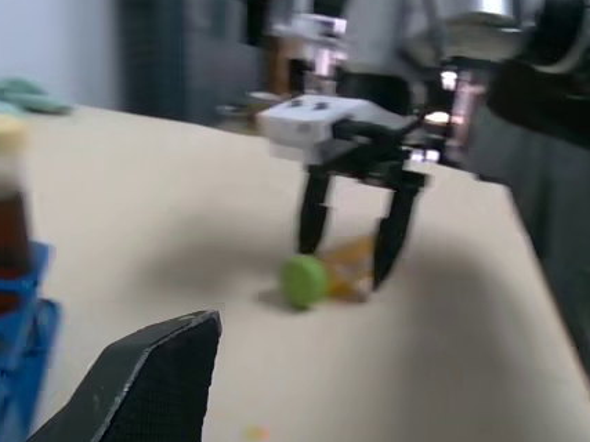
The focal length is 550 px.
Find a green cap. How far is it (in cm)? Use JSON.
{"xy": [304, 274], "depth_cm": 33.9}
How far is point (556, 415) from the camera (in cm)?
29.0
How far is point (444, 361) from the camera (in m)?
0.319
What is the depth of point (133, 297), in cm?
32.8
